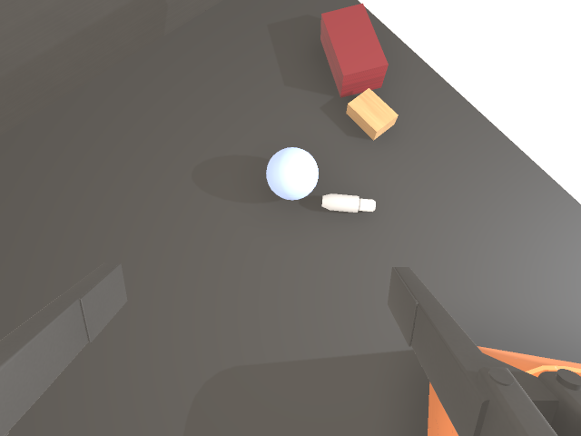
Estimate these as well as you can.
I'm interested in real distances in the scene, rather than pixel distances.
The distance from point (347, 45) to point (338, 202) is 14.2 cm.
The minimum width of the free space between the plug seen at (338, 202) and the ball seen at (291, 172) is 1.0 cm.
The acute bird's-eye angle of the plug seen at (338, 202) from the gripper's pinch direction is 6 deg.
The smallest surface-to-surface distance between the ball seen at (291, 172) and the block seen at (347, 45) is 7.6 cm.
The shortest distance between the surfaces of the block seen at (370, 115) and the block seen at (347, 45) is 0.7 cm.
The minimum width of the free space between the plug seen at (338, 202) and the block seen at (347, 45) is 10.1 cm.
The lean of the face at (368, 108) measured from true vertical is 90 deg.
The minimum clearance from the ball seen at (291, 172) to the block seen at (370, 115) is 6.1 cm.
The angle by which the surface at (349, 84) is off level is 90 deg.
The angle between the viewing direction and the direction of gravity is 16 deg.
